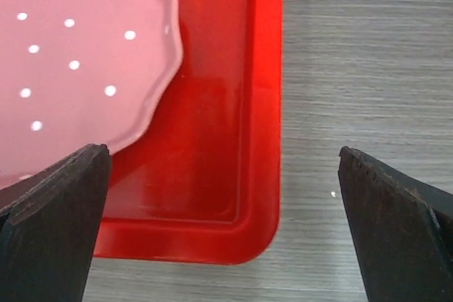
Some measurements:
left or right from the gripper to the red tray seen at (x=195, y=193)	left
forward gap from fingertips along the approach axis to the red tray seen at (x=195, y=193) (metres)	0.031
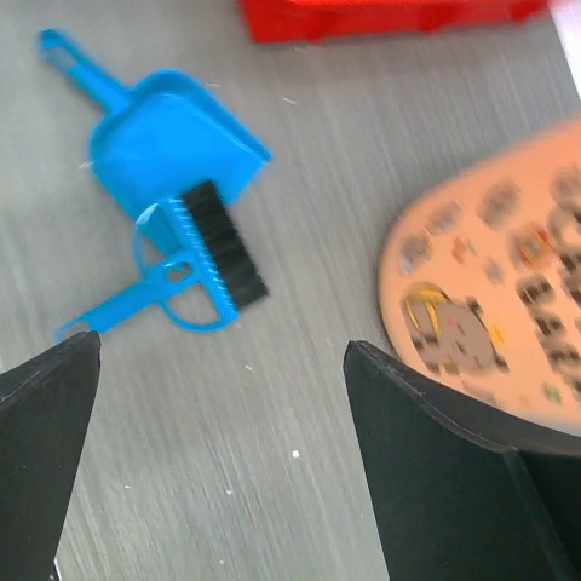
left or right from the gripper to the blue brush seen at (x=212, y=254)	left
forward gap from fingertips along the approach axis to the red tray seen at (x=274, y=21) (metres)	0.334
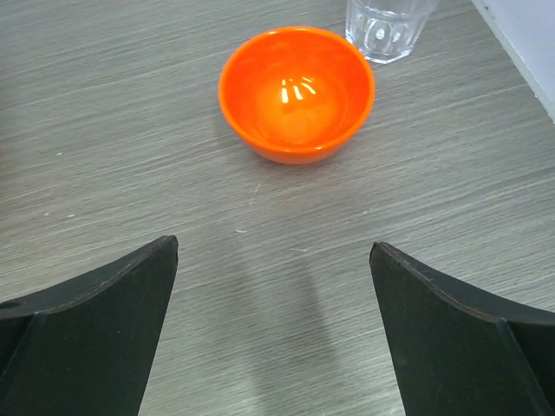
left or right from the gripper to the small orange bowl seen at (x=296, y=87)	right
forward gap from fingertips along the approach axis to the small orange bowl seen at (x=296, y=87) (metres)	0.170
